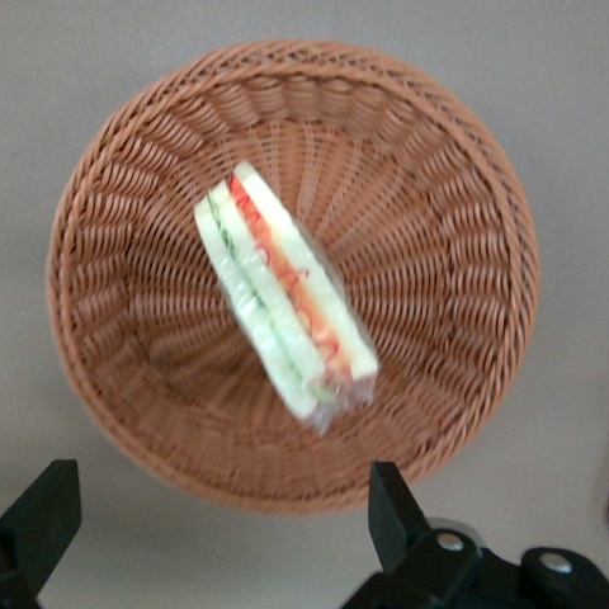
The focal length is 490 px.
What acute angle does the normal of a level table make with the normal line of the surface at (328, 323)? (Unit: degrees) about 42°
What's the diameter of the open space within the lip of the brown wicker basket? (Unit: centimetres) about 27 centimetres
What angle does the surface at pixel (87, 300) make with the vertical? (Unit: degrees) about 29°
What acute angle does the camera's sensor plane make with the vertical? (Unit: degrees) about 74°
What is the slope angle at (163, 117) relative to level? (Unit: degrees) about 66°
